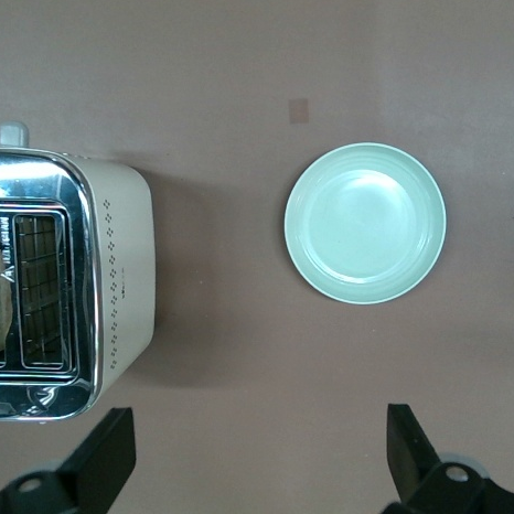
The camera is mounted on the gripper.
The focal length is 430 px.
From the camera's view, which way would the toaster have to be slid to move it away from the gripper, right or left?
Answer:
Left
Were the toaster moved across to the gripper's other side, would it appear right of the gripper in the image?
Answer:
Yes
To set a cup down right next to the plate near [366, 211], which side of the image should it go on, left or right?
Answer:
Right
